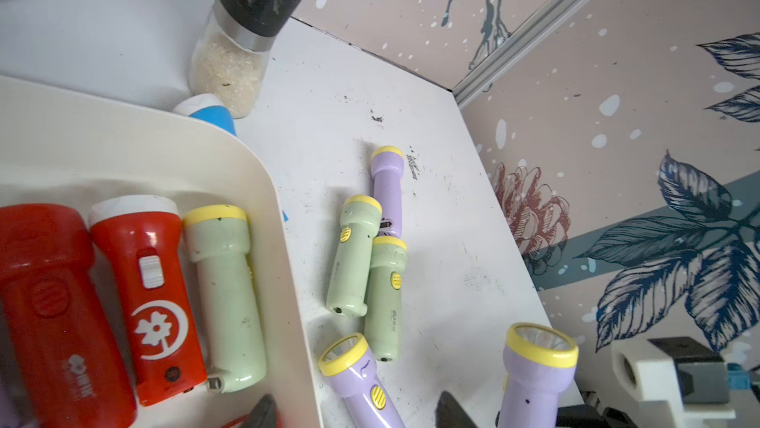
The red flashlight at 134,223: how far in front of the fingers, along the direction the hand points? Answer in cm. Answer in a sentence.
The gripper's remaining advance to be level with the red flashlight at 134,223 is 9.2 cm.
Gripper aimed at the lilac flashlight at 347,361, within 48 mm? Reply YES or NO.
NO.
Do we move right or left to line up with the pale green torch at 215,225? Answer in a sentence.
The side of the gripper that the pale green torch at 215,225 is on is the left.
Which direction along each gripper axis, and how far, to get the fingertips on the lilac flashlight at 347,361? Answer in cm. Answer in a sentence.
It's 0.7 cm to the left, 9.5 cm down and 10.1 cm forward in the gripper's frame.
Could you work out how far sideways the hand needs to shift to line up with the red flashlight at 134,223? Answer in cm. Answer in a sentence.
The left/right displacement of the red flashlight at 134,223 relative to the tool tip is 13.1 cm to the left.
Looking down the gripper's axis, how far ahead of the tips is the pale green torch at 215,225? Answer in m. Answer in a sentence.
In the pointing direction, the distance still to close between the jaws and the pale green torch at 215,225 is 0.120 m.
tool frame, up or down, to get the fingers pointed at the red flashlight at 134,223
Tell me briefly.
It's up.
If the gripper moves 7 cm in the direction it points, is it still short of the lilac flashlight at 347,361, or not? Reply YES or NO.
YES.
